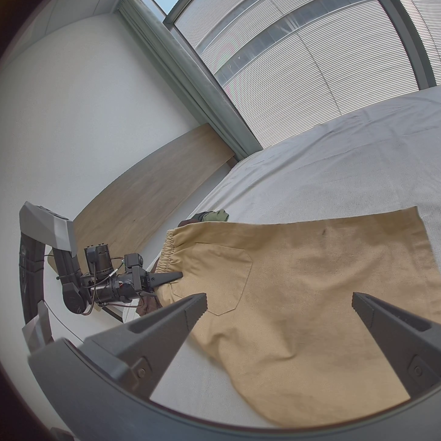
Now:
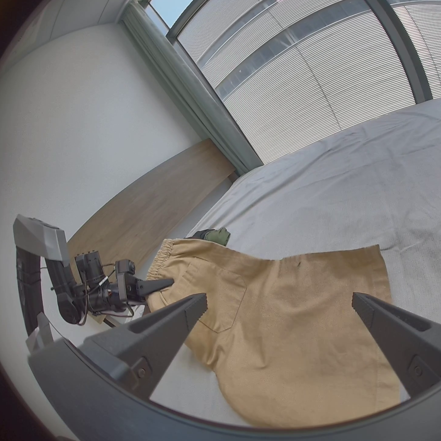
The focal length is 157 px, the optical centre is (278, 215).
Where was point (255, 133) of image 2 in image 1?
[254, 117]
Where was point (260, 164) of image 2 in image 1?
[260, 149]
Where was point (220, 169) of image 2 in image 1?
[219, 154]
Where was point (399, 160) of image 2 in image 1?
[403, 139]
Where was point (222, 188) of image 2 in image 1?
[221, 173]
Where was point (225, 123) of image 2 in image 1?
[224, 107]
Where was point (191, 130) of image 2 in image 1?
[189, 115]
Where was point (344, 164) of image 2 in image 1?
[346, 143]
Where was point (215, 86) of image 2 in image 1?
[214, 72]
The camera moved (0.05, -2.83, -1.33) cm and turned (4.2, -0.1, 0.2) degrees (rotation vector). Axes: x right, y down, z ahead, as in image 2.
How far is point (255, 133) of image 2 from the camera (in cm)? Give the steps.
Match in image 1: (254, 117)
Lens distortion: too large to triangulate
Depth by eye ≈ 125.6 cm
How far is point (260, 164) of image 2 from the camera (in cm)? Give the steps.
Match in image 1: (260, 149)
Lens distortion: small
With the camera's turn undone = (260, 149) rotated by (-4.2, 0.1, -0.2) degrees = (261, 162)
Parallax in y = 162 - 164 = -2 px, too small to triangulate
Depth by eye ≈ 135.3 cm
